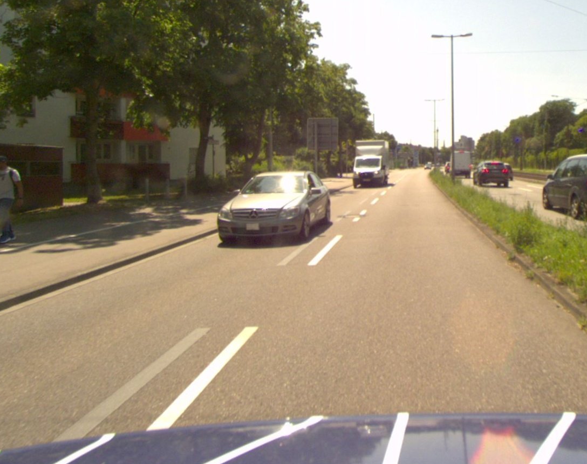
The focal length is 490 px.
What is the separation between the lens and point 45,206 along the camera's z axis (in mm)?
19652

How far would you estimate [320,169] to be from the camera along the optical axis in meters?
50.4

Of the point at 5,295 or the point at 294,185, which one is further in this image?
the point at 294,185

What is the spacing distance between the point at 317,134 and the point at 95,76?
96.0ft

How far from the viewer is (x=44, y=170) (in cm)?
1979

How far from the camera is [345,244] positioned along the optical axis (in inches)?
405

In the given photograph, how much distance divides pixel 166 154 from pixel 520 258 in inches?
1237

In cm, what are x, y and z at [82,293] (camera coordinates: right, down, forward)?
(-273, 78, 775)

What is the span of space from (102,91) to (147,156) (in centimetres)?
1719

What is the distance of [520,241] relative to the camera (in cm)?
707

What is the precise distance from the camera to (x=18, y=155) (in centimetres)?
1830

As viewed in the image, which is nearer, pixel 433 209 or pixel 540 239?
pixel 540 239

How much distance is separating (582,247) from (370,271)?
12.1ft

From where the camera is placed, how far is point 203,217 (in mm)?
16005

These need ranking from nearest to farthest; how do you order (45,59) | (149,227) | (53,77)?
(149,227)
(53,77)
(45,59)

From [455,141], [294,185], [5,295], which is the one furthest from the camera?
[455,141]

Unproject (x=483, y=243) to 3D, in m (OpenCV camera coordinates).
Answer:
(4.00, 0.28, 9.81)

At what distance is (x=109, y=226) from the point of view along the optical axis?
14172 millimetres

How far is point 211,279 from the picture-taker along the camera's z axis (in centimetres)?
800

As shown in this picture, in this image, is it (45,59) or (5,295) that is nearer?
(5,295)

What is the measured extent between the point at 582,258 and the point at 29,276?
839 centimetres

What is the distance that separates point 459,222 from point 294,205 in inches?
223

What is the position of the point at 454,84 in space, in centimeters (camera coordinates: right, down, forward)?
(898, -812, 2544)
